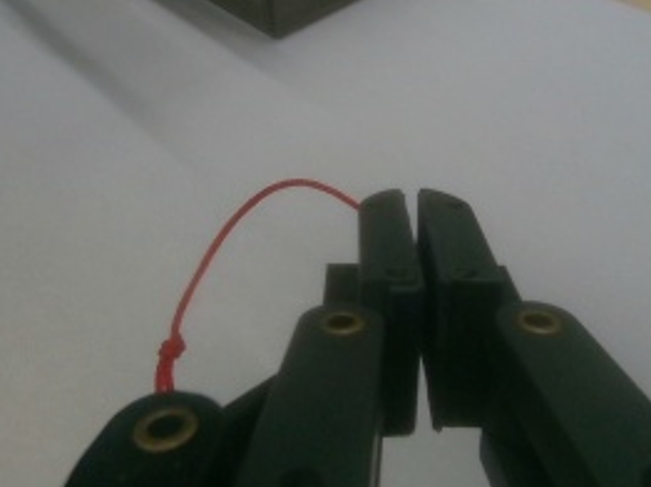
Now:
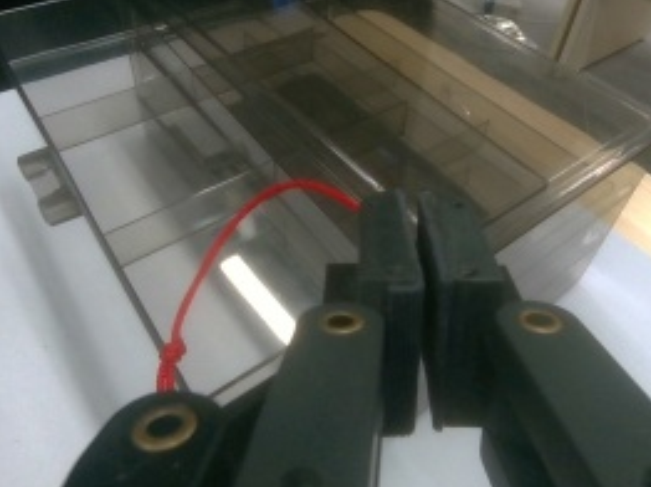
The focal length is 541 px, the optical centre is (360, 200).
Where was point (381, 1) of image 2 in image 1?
out of view
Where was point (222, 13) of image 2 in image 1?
out of view
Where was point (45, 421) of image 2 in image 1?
[20, 54]
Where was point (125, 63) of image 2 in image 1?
out of view
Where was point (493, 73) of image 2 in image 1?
out of view
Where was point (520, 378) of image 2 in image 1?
on the gripper
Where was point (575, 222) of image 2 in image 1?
out of view
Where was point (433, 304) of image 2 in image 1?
on the gripper
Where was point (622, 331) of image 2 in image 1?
out of view
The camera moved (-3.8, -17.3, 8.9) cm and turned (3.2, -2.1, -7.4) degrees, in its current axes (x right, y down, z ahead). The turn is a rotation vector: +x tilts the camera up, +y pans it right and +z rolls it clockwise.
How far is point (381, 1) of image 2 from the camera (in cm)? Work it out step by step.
In image 1: out of view, so can't triangulate
Depth by eye ≈ 31.6 cm
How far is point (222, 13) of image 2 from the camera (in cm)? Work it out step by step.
In image 1: out of view, so can't triangulate
Depth by eye ≈ 31.3 cm
